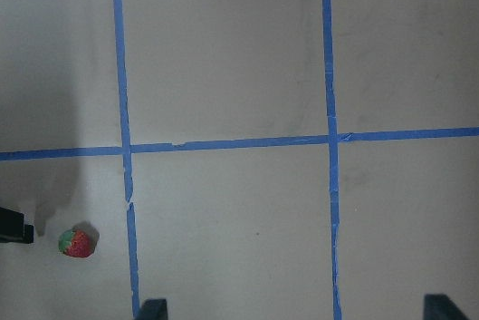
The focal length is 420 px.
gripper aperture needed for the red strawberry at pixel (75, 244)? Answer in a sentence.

The estimated width of the red strawberry at pixel (75, 244) is 3.5 cm.

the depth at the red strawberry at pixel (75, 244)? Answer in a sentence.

The camera sees the red strawberry at pixel (75, 244) at a depth of 47.5 cm.

